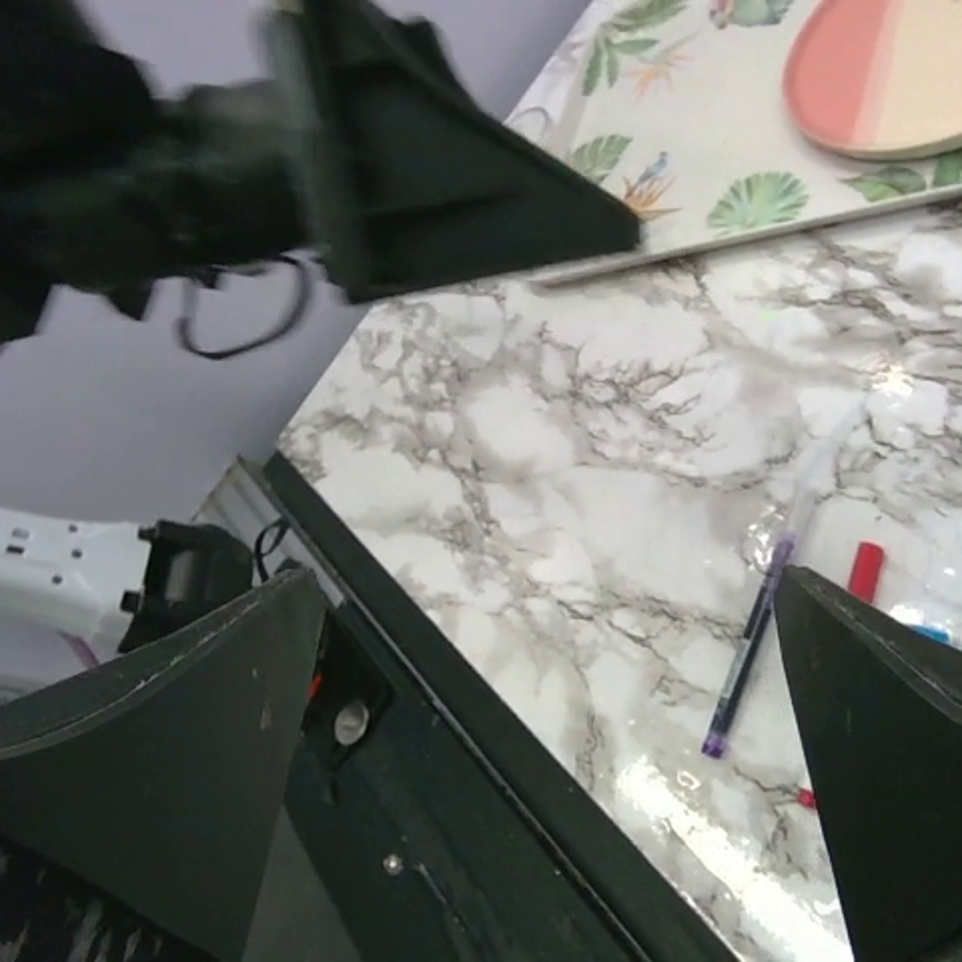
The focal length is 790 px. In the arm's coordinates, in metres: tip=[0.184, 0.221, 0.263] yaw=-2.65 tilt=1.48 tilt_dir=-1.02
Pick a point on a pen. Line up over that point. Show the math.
Pen: at (730, 710)
Where the gripper would land: (905, 811)
Offset right in the picture ≈ -0.069 m
Offset up in the picture ≈ 0.054 m
Picture right, in the arm's axes = (cos(yaw), sin(yaw)) = (cos(-2.65), sin(-2.65)) = (-0.882, -0.472)
Picture up, in the arm's axes = (-sin(yaw), cos(yaw)) = (0.472, -0.882)
Move = offset right · picture right + offset up · picture up = -0.069 · (-0.882, -0.472) + 0.054 · (0.472, -0.882) = (0.086, -0.015) m
New position = tip + move = (0.184, 0.221) + (0.086, -0.015) = (0.270, 0.206) m
Distance to move = √(0.086² + (-0.015)²) = 0.087 m
Lined up to begin with (within 0.02 m)? 0.087 ≥ 0.02, so no
